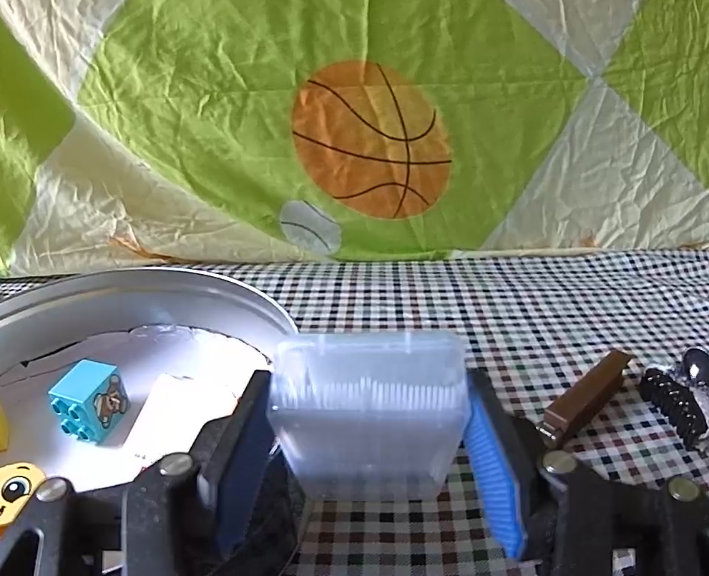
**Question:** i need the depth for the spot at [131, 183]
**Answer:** 41.7 cm

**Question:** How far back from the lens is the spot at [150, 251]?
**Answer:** 45.7 cm

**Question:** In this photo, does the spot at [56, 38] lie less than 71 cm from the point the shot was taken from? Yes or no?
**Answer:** Yes

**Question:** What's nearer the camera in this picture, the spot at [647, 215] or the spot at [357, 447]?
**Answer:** The spot at [357, 447]

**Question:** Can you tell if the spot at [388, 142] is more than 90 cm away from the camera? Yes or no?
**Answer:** No

